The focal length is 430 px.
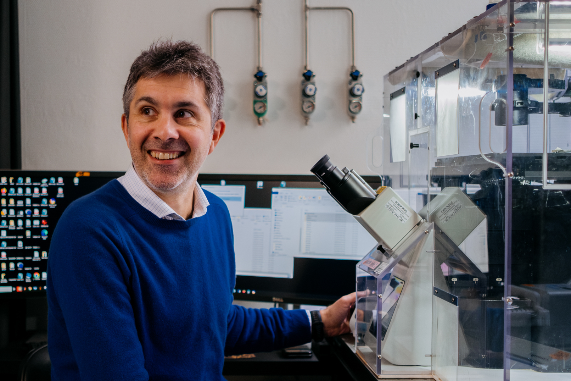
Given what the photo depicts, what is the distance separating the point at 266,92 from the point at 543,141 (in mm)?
1222

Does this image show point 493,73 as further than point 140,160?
No

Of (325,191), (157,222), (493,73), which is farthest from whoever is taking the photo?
(325,191)

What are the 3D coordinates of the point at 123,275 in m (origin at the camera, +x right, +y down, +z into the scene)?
(-0.35, 0.18, 0.91)

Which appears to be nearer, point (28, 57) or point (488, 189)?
point (488, 189)

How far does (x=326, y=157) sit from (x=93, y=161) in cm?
126

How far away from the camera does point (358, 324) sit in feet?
3.75

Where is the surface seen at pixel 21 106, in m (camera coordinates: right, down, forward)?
(-1.14, -0.36, 1.84)

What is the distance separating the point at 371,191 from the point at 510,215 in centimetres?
33

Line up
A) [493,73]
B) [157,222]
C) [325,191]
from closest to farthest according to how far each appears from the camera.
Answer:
1. [493,73]
2. [157,222]
3. [325,191]

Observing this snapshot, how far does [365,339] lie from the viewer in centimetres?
111

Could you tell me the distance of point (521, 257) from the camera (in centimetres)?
78

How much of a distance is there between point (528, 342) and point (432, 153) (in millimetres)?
440

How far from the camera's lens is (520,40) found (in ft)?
2.51

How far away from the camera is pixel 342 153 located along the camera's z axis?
6.08ft

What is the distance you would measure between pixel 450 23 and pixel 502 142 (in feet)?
4.26

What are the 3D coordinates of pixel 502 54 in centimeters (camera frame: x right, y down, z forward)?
(39, -24, 79)

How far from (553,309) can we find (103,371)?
858 millimetres

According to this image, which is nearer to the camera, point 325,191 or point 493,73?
point 493,73

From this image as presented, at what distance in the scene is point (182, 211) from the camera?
1141mm

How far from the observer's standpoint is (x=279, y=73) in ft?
6.06

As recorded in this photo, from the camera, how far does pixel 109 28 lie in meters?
1.84

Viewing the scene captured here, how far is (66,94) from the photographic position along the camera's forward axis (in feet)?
6.05
